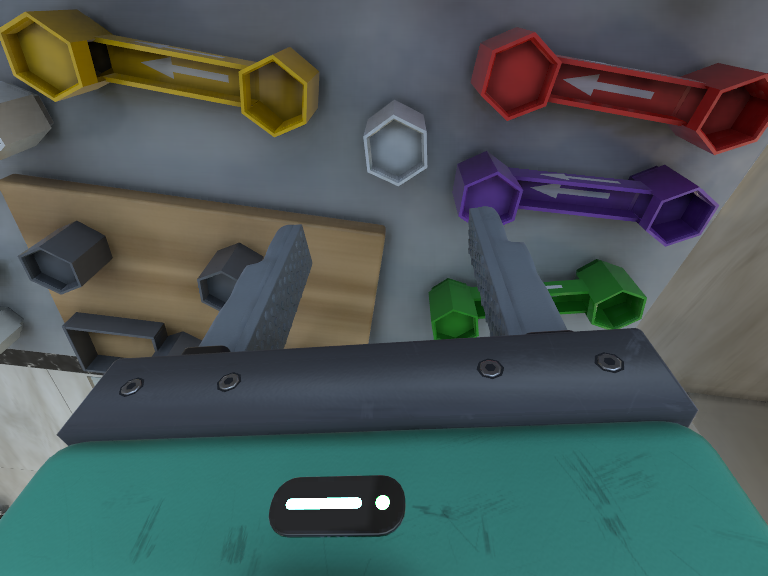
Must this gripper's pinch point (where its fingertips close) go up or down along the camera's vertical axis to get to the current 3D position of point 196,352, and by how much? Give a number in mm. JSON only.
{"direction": "down", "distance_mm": 38}

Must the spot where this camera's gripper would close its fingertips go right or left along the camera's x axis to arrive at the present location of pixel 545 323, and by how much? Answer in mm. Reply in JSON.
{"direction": "right", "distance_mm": 39}

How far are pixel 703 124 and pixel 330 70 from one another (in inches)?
9.26

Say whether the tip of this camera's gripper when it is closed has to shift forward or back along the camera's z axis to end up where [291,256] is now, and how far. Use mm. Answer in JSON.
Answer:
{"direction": "back", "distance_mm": 19}

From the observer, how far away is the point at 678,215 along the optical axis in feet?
0.898

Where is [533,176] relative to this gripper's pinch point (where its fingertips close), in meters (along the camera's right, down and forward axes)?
(0.100, -0.054, 0.100)

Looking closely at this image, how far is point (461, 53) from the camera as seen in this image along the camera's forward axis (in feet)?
0.800

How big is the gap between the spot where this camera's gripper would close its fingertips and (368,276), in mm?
162

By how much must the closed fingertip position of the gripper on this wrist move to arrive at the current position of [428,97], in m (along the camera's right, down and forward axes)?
(0.029, -0.106, 0.096)

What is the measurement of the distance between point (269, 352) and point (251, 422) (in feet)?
0.056

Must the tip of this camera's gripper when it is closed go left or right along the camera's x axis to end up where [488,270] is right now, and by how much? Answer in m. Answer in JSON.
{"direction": "right", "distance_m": 0.031}

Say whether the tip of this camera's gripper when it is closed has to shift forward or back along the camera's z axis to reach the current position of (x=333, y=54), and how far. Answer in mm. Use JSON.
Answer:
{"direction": "forward", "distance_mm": 83}

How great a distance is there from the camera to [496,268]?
0.390 feet

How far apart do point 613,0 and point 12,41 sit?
1.099 ft

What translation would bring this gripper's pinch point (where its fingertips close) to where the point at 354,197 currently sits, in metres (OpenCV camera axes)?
(-0.024, -0.049, 0.141)

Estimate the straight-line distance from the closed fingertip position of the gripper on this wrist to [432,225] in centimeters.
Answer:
16.1

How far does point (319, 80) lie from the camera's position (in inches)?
10.07

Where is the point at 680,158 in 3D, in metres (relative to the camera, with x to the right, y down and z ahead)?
(0.211, -0.092, 0.278)

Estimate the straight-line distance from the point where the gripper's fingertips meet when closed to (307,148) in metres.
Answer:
0.154

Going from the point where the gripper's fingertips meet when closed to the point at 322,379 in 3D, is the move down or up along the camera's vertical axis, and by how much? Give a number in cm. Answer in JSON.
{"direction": "down", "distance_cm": 3.9}
